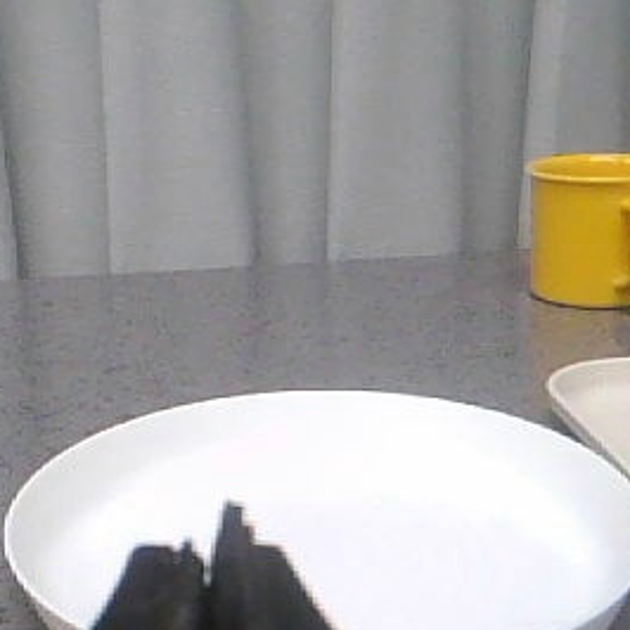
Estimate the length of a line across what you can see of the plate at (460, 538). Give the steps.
Actual size ≈ 17.9 cm
Edges: (31, 476), (621, 597)
Size in pixels = √((621 − 31)² + (597 − 476)²) = 602 px
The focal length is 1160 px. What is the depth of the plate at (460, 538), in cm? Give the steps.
Distance from the camera = focal length × actual size / size in pixels = 1160 × 17.9 / 602 = 34.5 cm
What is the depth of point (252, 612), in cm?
10.1
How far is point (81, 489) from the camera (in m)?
0.384
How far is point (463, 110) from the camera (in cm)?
71.2
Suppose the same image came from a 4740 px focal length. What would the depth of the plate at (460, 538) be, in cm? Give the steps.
Distance from the camera = focal length × actual size / size in pixels = 4740 × 17.9 / 602 = 140.9 cm
